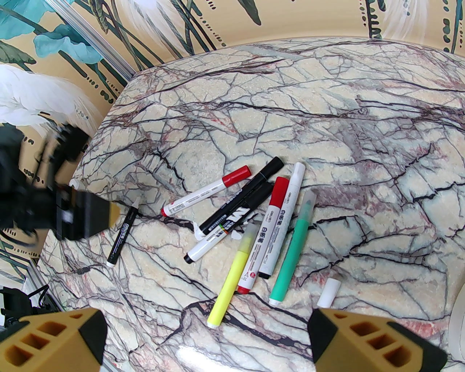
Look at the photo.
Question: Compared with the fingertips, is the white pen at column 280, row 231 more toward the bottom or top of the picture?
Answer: top

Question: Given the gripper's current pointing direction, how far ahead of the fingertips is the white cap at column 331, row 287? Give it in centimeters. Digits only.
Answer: 7.9

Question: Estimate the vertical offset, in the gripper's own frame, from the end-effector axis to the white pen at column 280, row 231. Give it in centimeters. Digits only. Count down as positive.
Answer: 7.7

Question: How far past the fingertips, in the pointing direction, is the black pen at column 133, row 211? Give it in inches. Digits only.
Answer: 11.1

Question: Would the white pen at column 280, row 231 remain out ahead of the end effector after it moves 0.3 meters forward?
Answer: no

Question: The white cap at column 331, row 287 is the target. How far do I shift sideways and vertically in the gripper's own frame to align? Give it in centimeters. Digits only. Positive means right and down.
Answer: 11.9, 9.7

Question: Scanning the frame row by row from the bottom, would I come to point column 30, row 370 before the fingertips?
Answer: yes

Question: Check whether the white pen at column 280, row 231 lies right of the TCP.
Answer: yes

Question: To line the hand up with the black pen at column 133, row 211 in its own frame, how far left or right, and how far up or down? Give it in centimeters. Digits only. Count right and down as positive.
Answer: -13.3, 13.4

